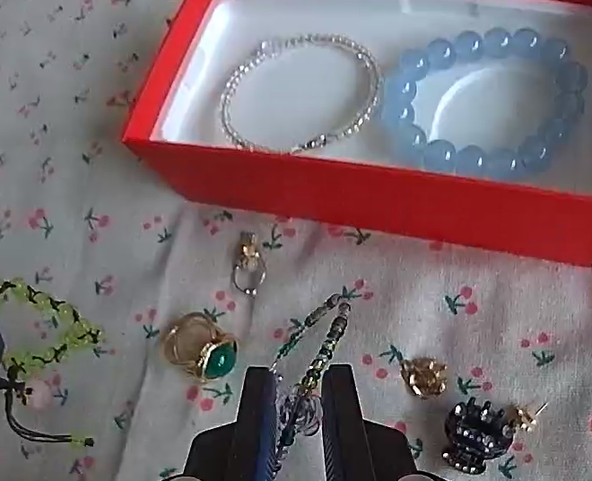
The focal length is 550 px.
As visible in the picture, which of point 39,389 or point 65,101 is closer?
point 39,389

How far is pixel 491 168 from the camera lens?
0.169 metres

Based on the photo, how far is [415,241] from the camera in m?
0.207

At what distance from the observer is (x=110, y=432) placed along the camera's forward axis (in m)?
0.213

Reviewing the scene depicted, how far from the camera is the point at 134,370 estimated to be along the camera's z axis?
22.0 centimetres

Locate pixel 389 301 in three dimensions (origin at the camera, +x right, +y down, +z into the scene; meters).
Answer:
(0.034, 0.022, 0.201)

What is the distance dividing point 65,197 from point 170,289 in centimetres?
8.1

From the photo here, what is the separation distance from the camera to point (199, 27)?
22.8 centimetres

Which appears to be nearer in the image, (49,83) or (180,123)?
(180,123)

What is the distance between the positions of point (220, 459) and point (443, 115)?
0.143m

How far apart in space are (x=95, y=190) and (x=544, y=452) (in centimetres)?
22.5

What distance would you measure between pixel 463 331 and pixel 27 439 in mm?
197

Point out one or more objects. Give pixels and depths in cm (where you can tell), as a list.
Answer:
- blue bead bracelet [482,100]
- open red box [370,195]: 18.2 cm
- silver bracelet [298,95]
- gold earring [248,260]: 22.6 cm
- green stone [203,345]: 21.1 cm
- dark beaded chain [331,328]

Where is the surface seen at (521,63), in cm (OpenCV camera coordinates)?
(8.0, -6.3, 17.8)

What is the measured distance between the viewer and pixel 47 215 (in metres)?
0.260

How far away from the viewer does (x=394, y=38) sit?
20.2 cm

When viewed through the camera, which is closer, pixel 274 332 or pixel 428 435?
pixel 428 435

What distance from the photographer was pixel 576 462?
0.516ft
